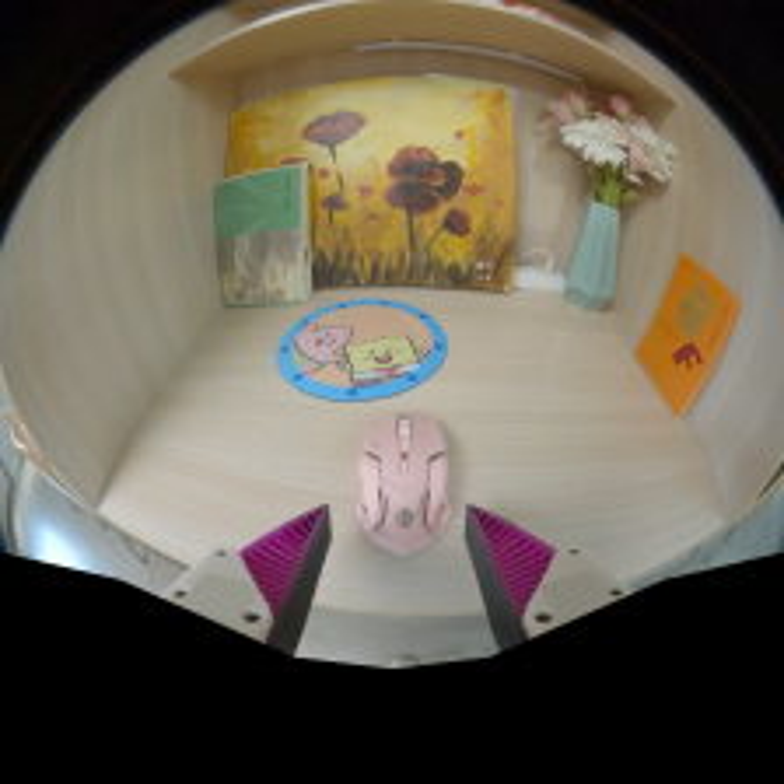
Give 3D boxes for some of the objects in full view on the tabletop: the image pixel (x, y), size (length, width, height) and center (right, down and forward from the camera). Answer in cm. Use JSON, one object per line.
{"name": "pink computer mouse", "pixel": [404, 460], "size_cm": [10.8, 6.2, 4.0], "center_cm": [0.9, 6.6, 22.0]}

